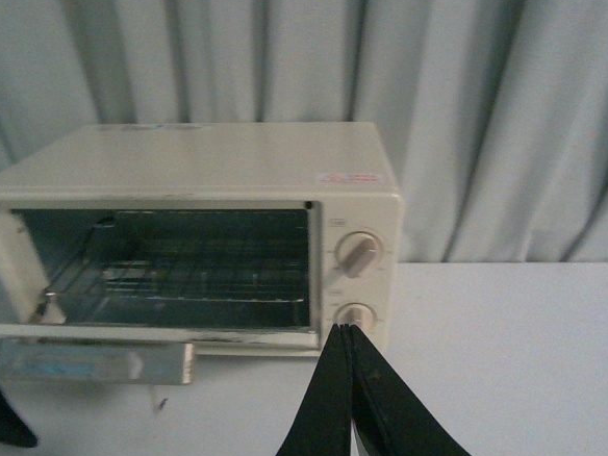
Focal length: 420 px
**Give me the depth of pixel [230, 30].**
0.427 metres.

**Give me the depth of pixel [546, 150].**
0.496 metres.

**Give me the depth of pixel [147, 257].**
0.516 metres.

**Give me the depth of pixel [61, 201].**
0.326 metres.

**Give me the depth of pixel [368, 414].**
0.074 metres.

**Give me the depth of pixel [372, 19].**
0.424 metres.

